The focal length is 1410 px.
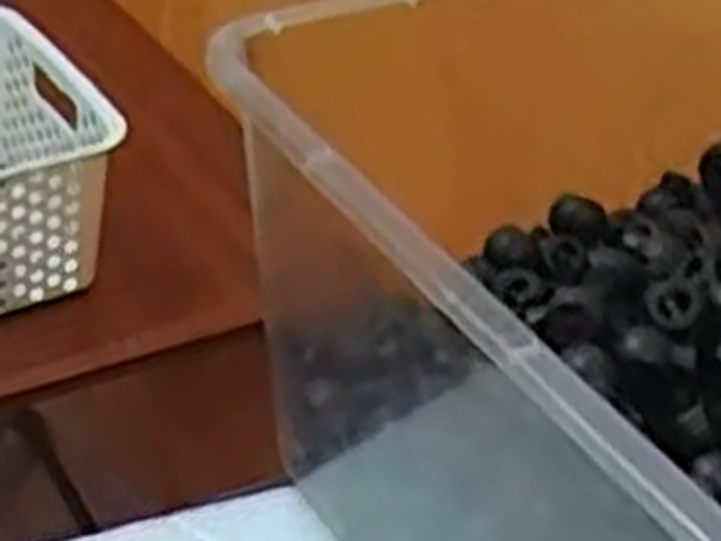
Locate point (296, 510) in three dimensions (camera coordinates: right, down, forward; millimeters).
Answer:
(-20, 74, 438)

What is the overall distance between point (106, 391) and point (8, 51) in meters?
0.248

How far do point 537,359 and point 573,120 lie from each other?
1.808 ft

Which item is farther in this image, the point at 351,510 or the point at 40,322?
the point at 40,322

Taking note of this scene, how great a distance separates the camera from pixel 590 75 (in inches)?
31.63

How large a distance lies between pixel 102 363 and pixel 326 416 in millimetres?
442

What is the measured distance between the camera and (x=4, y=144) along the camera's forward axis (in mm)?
952

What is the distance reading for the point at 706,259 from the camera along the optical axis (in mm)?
443

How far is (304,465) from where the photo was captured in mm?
448

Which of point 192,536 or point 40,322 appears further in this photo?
point 40,322

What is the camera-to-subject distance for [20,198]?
0.783m

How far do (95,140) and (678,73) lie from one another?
33.1 cm

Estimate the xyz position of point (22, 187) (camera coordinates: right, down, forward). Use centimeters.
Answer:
(-19.0, -4.7, 77.6)

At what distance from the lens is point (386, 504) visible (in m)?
0.404

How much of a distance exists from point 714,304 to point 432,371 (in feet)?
0.269

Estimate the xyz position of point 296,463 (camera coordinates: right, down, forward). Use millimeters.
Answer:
(-20, 61, 445)

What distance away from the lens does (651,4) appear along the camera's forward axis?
0.774 metres

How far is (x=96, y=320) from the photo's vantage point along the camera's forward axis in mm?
853

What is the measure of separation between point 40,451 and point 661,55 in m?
0.418

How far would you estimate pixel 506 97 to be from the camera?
804 mm
